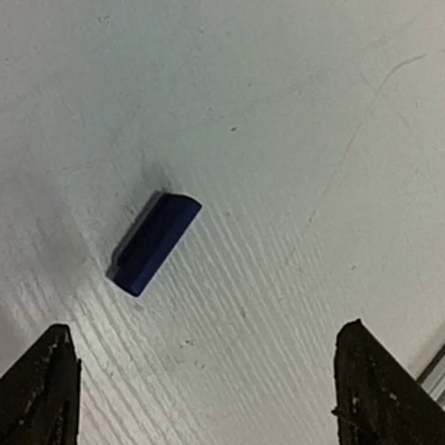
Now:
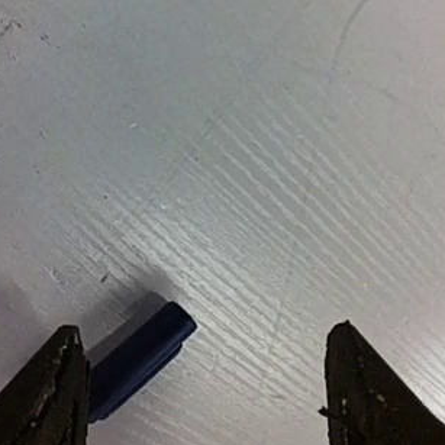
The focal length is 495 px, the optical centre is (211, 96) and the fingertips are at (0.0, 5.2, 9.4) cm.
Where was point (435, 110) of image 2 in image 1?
[429, 148]
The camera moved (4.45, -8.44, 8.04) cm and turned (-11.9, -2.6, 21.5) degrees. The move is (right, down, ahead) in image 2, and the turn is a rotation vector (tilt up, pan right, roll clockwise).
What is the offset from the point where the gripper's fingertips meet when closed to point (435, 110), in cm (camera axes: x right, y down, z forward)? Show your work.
Match in image 1: (429, 148)
Lens distortion: large, but it mostly cancels out here
Without the rotation = (429, 148) rotated by (11.9, 2.6, -21.5) degrees = (445, -44)
Parallax in y = -44 - 110 = -154 px
Pixels from centre = -44 - 96 = -140 px
Depth = (focal length * move down - pixels from centre * move ahead) / parallax = (495 * (-8.44) - (-140) * 8.04) / (-154) = (-4177.8 - (-1125.6)) / (-154) = -3052.2 / (-154) = 19.8 cm
Right of the camera ≈ 9.6 cm
Down from the camera ≈ 0.6 cm
Offset = (right, down, depth) - fingertips = (9.6, 0.6, 19.8) - (0.0, 5.2, 9.4) = (9.6, -4.6, 10.4) cm
Between the fingers? no
